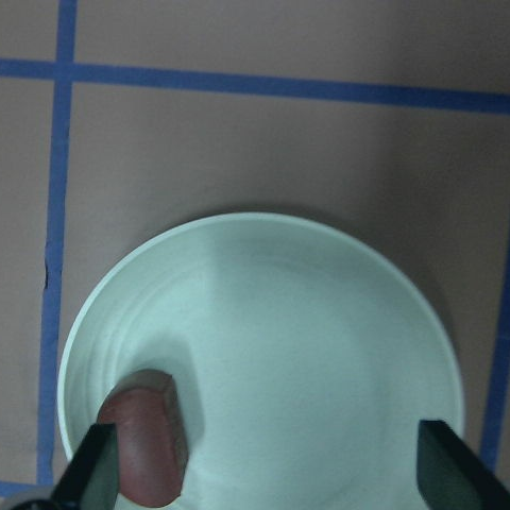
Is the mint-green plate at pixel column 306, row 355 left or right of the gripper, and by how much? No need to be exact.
Best guess: 3 centimetres right.
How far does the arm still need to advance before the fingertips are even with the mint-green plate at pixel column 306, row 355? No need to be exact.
About 10 centimetres along the axis.
